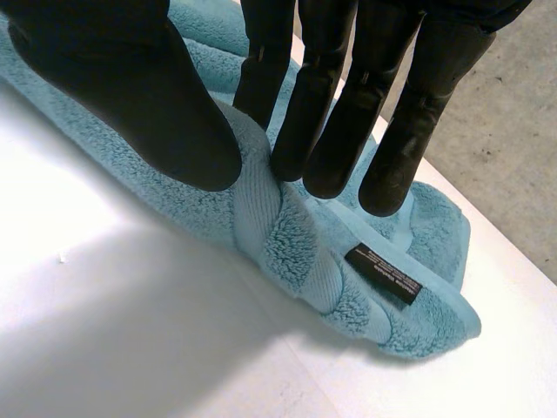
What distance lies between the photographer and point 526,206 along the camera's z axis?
1.811 feet

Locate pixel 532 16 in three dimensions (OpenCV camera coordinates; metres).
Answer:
(0.382, -0.281, 0.506)

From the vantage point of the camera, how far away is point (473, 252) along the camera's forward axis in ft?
1.594

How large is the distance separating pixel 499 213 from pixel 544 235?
7.0cm

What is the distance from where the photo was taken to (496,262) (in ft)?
1.639

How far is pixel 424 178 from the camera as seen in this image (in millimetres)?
574

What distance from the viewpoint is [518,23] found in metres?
0.517

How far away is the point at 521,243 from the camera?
56.3cm

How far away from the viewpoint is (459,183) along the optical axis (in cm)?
60.4

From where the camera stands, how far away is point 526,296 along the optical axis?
0.477 meters

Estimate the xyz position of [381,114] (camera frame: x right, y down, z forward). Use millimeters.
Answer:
(206, -178, 664)

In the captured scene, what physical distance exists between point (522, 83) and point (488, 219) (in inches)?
8.72

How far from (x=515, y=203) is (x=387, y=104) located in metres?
0.278

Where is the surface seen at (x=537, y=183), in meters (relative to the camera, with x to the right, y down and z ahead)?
(0.415, -0.036, 0.538)

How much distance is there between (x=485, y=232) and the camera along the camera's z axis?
550 mm

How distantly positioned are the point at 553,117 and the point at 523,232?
0.185m

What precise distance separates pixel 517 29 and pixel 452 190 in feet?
0.857

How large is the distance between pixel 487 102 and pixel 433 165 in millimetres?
131
